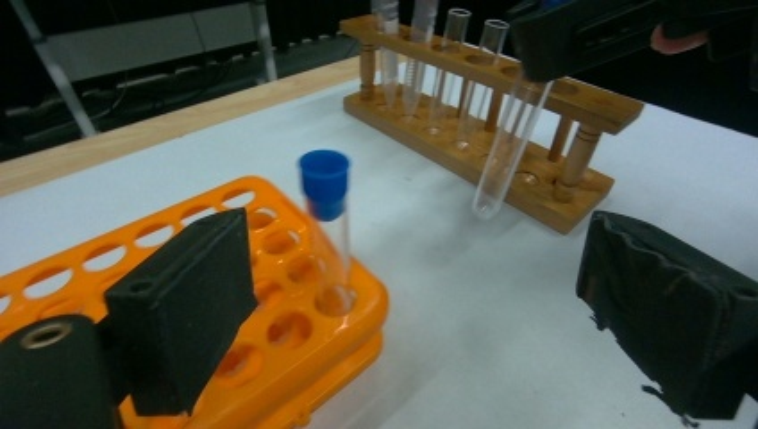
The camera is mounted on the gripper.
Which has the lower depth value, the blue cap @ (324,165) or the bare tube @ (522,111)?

blue cap

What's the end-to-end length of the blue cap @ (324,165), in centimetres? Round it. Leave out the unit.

2

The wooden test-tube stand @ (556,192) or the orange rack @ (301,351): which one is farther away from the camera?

wooden test-tube stand

